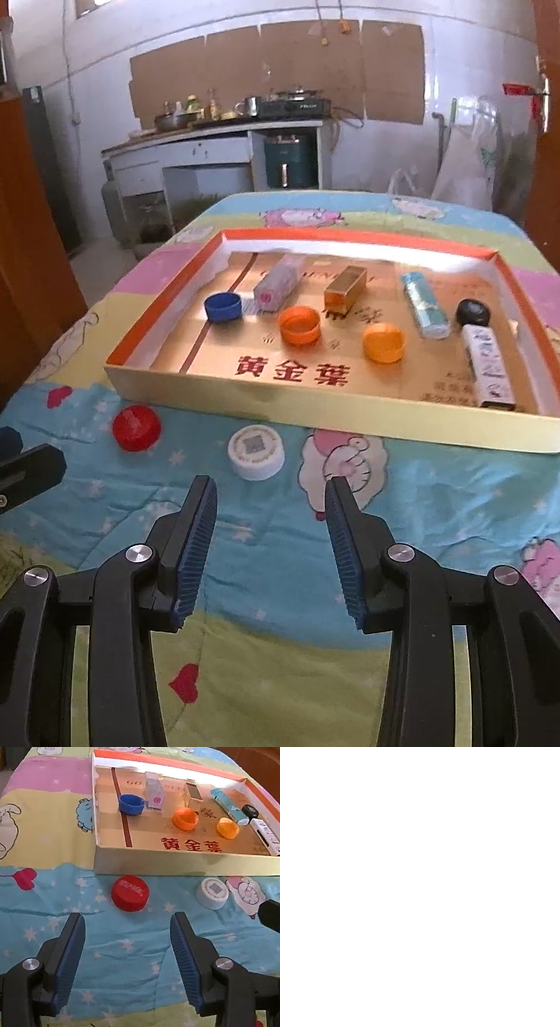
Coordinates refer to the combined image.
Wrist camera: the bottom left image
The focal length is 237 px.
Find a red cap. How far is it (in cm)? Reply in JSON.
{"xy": [130, 893], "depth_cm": 18.5}
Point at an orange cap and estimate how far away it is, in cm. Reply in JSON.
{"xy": [185, 818], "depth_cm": 27.7}
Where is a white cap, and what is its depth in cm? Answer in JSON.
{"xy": [212, 893], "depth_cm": 20.1}
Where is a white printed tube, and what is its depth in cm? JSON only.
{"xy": [270, 836], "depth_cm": 29.6}
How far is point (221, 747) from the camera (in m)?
1.04
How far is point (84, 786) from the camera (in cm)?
31.2
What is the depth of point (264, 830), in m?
0.30
